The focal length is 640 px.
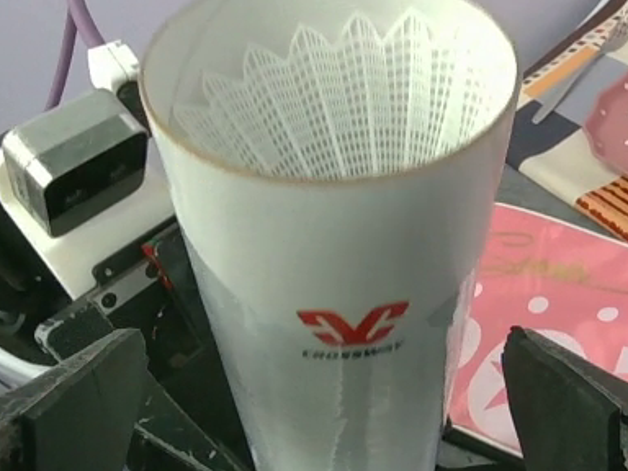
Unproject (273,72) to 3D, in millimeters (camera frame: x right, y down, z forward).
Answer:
(-8, -34, 134)

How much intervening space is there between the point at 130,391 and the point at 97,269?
0.113m

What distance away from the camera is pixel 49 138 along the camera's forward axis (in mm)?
207

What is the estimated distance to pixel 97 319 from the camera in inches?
8.69

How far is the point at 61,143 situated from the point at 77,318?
5.8 centimetres

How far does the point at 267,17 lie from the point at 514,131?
66.1cm

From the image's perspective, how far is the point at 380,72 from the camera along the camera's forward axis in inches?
5.35

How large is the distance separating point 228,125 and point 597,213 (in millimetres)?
539

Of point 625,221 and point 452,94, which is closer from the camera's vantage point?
point 452,94

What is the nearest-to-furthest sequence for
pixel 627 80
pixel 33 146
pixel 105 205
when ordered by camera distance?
1. pixel 33 146
2. pixel 105 205
3. pixel 627 80

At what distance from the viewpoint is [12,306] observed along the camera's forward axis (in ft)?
1.062

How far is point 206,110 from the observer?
0.422 ft

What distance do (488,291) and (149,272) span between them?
0.402 m

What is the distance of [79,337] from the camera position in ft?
0.710

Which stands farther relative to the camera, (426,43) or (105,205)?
(105,205)

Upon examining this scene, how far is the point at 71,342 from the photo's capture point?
0.702 ft

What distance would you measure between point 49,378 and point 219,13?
76mm

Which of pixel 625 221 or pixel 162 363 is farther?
pixel 625 221

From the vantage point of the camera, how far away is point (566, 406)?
0.110 meters

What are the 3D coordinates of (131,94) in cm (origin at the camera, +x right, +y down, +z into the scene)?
(-6.6, -5.2, 23.7)

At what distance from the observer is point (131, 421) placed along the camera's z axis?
0.143 metres

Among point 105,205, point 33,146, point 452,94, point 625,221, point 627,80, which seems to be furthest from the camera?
point 627,80

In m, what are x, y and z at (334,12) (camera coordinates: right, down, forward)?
(0.004, -0.045, 0.130)
